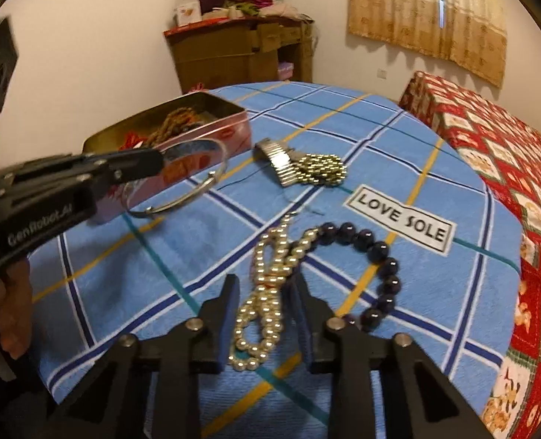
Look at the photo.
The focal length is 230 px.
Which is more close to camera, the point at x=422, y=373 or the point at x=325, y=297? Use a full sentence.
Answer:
Comparing the point at x=422, y=373 with the point at x=325, y=297, the nearer to the camera is the point at x=422, y=373.
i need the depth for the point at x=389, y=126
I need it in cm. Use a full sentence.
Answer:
The distance between the lens and the point at x=389, y=126 is 26.6 cm.
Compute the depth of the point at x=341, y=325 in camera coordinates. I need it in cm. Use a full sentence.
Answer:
The point at x=341, y=325 lies at roughly 7.1 cm from the camera.
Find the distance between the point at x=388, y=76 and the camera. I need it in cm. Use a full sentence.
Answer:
The camera is separated from the point at x=388, y=76 by 156.5 cm.
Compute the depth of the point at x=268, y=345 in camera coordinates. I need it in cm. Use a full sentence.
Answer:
The point at x=268, y=345 appears at a camera distance of 10.5 cm.
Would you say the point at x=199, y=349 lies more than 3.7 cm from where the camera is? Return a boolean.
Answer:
true
